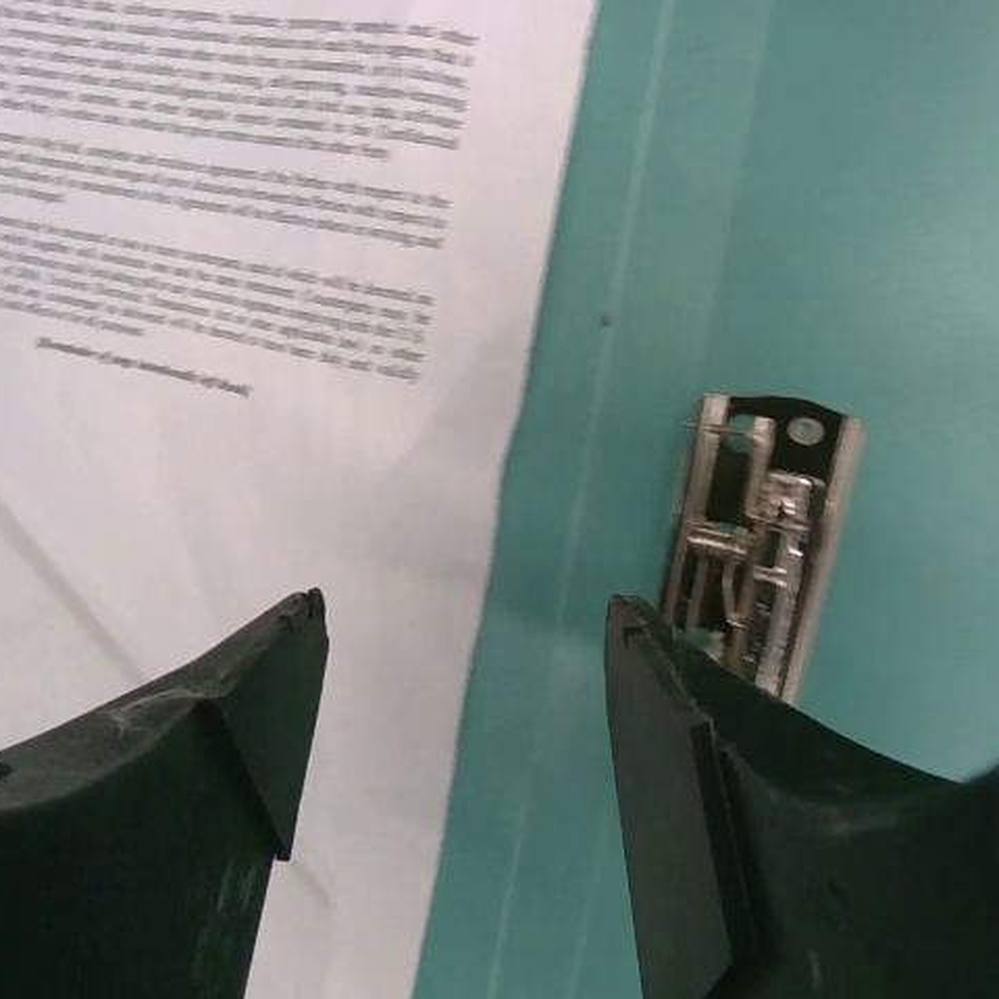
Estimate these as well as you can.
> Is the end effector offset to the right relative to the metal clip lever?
no
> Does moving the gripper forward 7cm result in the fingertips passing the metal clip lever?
yes
